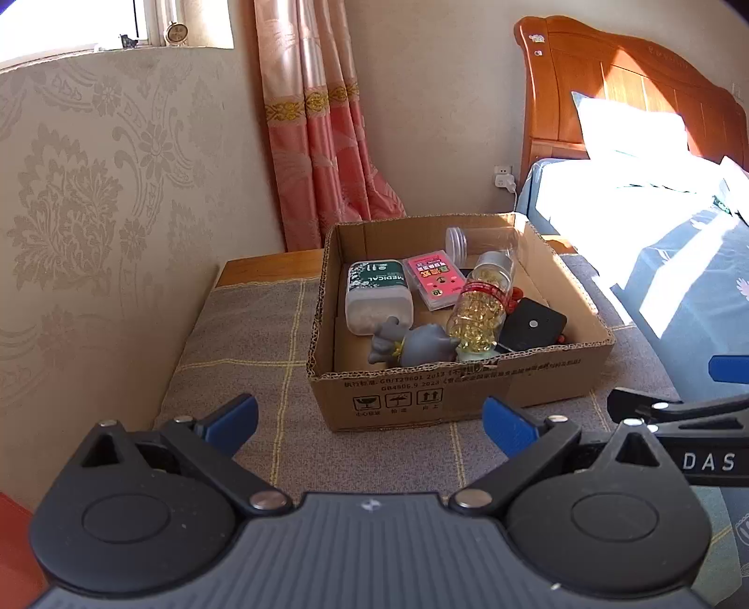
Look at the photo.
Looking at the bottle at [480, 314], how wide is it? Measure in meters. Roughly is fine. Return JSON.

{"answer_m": 0.04}

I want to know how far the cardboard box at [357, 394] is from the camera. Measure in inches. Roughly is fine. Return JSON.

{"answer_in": 10}

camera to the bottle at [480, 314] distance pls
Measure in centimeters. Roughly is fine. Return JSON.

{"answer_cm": 29}

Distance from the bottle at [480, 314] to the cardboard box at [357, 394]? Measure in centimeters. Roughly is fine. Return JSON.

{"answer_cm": 12}

